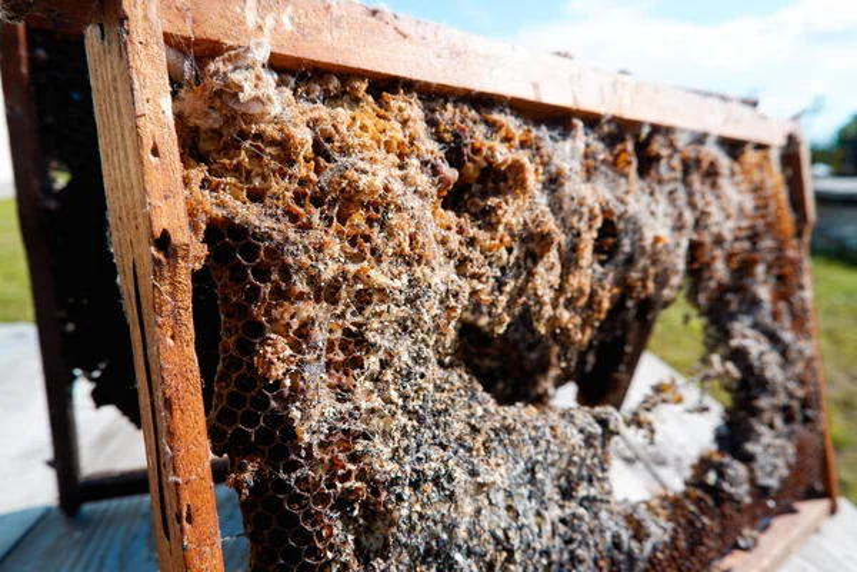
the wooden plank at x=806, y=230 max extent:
21.5 cm
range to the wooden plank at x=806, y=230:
44.7 cm
